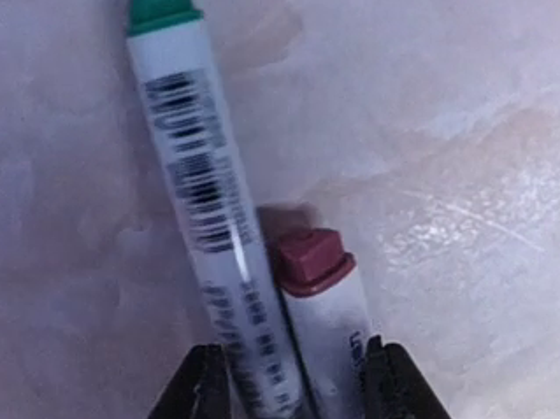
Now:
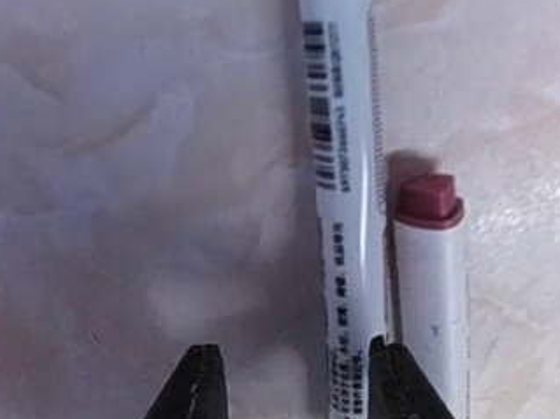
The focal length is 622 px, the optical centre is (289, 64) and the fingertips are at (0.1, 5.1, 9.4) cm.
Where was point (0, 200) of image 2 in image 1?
out of view
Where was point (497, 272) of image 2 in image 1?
[391, 326]
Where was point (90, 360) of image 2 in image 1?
out of view
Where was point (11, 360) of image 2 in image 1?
out of view
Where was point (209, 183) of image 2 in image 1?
[59, 248]
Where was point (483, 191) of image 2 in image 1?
[361, 244]
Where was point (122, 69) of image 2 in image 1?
out of view
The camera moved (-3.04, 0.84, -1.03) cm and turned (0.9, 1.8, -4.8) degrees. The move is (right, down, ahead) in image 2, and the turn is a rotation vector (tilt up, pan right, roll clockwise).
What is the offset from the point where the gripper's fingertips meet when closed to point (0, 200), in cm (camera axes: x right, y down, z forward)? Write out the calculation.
Match in image 1: out of view, so can't triangulate
Depth by eye ≈ 10.0 cm
Right of the camera ≈ -5.1 cm
Down from the camera ≈ 2.4 cm
Offset = (right, down, depth) - fingertips = (-5.1, 2.4, 10.0) - (0.1, 5.1, 9.4) = (-5.2, -2.7, 0.6) cm
Would closing now pinch that exact spot? no
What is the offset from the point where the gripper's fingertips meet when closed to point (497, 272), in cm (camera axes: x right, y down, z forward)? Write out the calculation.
Match in image 1: (391, 326)
Lens distortion: too large to triangulate
Depth by eye ≈ 11.4 cm
Right of the camera ≈ 4.1 cm
Down from the camera ≈ 4.1 cm
Offset = (right, down, depth) - fingertips = (4.1, 4.1, 11.4) - (0.1, 5.1, 9.4) = (4.0, -1.0, 2.0) cm
Would closing now pinch that exact spot? no
